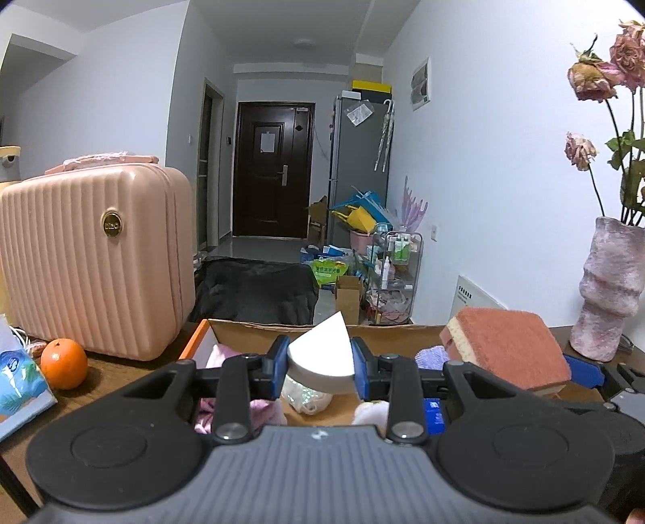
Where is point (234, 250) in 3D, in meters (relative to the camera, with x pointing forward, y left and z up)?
(3.930, 1.167, 0.257)

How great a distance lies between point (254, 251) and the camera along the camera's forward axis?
155.14 inches

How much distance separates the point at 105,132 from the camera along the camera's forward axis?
79.75 inches

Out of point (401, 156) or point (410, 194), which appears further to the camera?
point (401, 156)

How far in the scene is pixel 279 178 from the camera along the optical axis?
14.451 ft

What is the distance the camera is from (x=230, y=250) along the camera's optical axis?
3916 millimetres

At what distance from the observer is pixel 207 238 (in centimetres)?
372.1

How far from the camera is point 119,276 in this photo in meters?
0.269

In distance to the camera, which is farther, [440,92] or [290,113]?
[290,113]

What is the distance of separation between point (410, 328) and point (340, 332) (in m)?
0.209

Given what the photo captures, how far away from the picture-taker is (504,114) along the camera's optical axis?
3.053ft

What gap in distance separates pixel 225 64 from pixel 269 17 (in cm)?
117.2

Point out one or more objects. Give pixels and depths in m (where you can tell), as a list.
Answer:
- white wedge-shaped sponge (323, 357): 0.134 m
- orange cardboard box (194, 347): 0.258 m
- pink ribbed suitcase (93, 258): 0.261 m
- tissue pack (20, 383)
- blue packet (434, 415)

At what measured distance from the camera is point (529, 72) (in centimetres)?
71.8

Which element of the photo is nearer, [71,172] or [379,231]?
[71,172]

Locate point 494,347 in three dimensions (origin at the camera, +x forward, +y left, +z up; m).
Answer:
(0.161, -0.108, -0.048)

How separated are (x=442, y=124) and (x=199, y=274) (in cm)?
154.1

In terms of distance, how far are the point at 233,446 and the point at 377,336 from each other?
0.953ft
